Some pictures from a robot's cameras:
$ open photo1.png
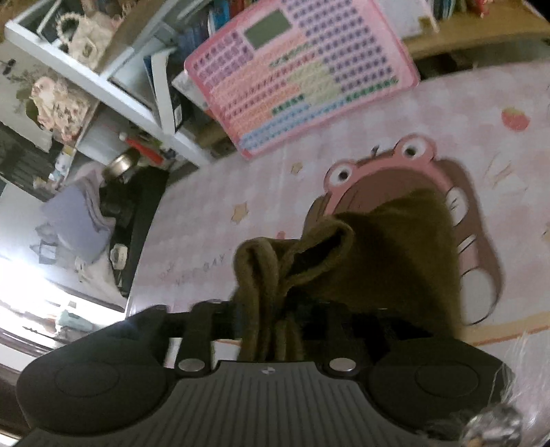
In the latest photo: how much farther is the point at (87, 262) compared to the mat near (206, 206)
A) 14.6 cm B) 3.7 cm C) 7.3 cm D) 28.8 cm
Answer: A) 14.6 cm
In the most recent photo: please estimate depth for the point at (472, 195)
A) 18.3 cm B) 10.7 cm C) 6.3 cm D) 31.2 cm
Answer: A) 18.3 cm
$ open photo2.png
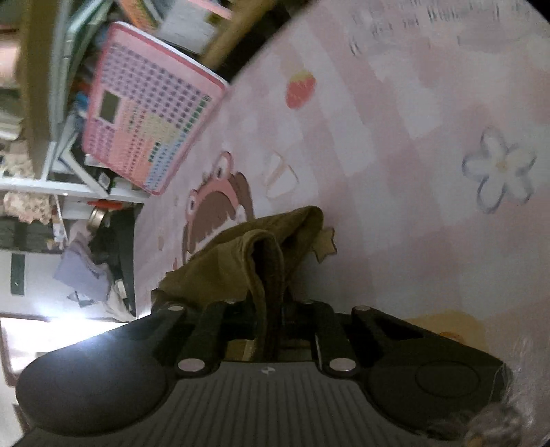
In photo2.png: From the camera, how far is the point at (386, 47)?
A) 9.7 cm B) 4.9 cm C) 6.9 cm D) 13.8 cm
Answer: D) 13.8 cm
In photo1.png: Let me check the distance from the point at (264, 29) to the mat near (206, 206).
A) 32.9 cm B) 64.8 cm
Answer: A) 32.9 cm
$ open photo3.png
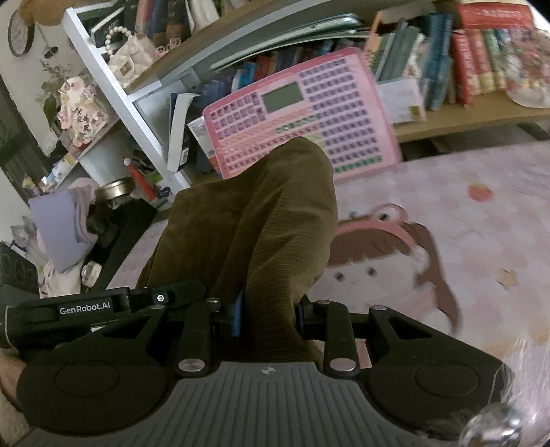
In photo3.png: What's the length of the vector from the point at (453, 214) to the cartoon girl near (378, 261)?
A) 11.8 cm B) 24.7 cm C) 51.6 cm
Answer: A) 11.8 cm
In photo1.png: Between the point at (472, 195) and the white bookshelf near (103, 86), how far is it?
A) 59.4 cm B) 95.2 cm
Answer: A) 59.4 cm
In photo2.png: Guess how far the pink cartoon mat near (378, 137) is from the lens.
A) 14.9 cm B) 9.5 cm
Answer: A) 14.9 cm
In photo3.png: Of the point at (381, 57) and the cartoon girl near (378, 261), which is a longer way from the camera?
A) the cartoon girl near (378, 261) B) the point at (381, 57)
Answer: B) the point at (381, 57)
